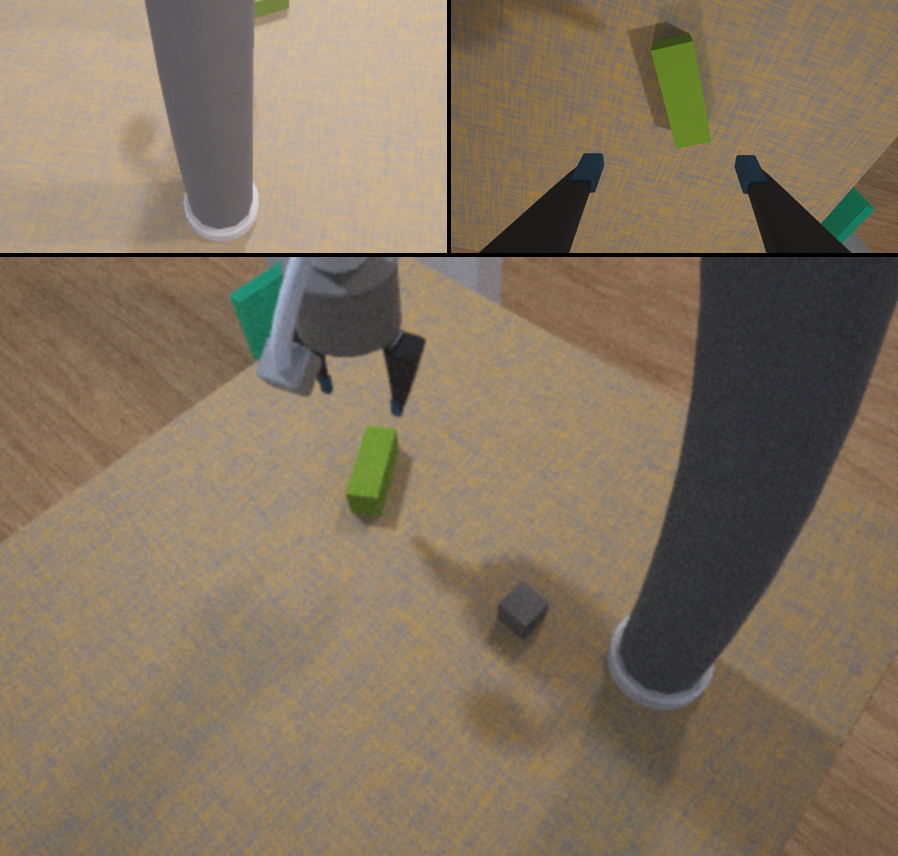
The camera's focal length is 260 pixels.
In this picture, how far from the camera is the block at <681, 89>? Use a full sentence.

Measured from the camera, the block at <681, 89> is 8.5 inches away.

Quick one: depth of point <718, 77>? Use a full sentence.

The range from the camera to point <718, 77> is 9.7 inches.

Which one is less deep in the scene, point <866, 78> or point <517, 16>? Use a full sentence.

Checking point <866, 78> against point <517, 16>, the one with less depth is point <517, 16>.

Tell me how far into the scene point <459, 169> sits, measured from the camera. Use a full sentence.

Point <459, 169> has a depth from the camera of 11.3 inches.

distance from camera to point <720, 80>? Use a full sentence.

The depth of point <720, 80> is 9.8 inches.

